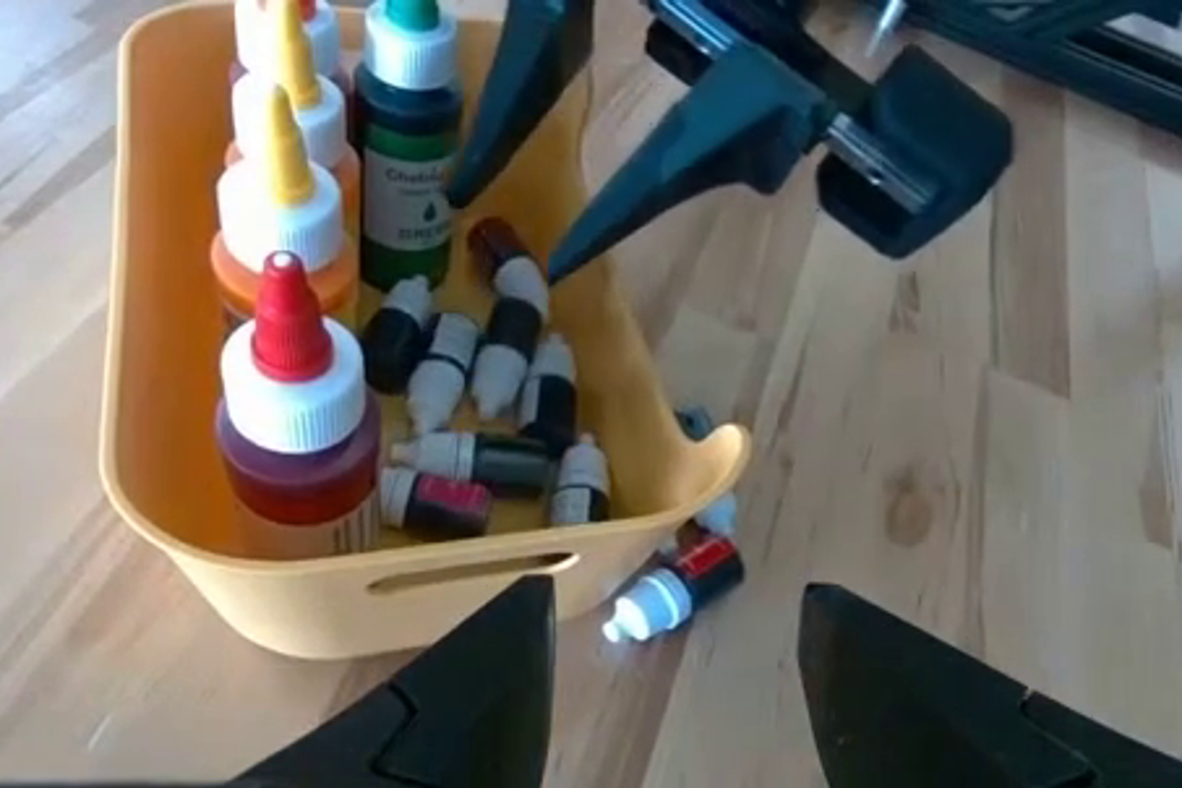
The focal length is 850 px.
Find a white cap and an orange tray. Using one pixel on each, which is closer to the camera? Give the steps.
White cap: at (410, 61), depth ~ 24.0 cm
Orange tray: at (358, 604), depth ~ 18.6 cm
Compare the depths: 18.6 < 24.0
Answer: orange tray
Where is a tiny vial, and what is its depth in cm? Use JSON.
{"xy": [439, 374], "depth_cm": 27.5}
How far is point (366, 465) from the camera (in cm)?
19.1
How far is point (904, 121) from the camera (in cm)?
20.8
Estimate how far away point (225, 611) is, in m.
0.20
